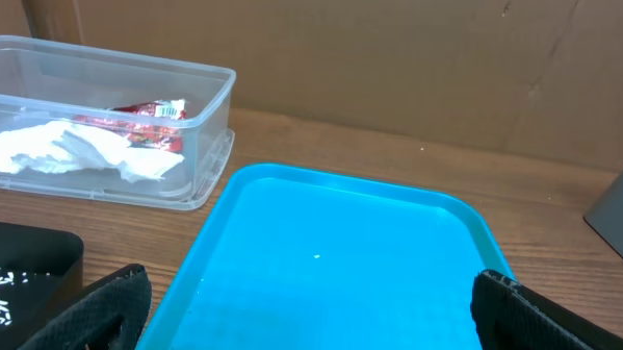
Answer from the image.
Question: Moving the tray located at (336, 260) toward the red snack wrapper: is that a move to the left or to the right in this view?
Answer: Left

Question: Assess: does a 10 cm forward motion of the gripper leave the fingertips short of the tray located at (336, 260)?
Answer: Yes

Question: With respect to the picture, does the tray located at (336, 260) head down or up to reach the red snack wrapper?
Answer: Up

